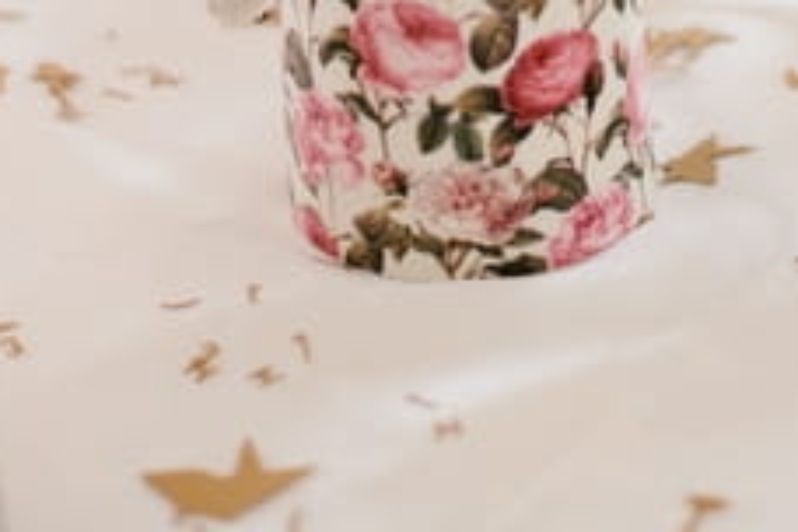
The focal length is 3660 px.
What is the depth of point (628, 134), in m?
1.07
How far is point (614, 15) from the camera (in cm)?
104.8
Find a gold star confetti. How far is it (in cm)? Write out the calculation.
Position in the image: (225, 488)
Edge pixels: (155, 491), (313, 470)
Apparent span = √((313 - 155)² + (491 - 470)²) = 159 px
Real span ≈ 4.3 cm
Distance = focal length × real span / apparent span = 3660 × 4.3 / 159 = 99.0 cm
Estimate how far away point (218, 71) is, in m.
1.22
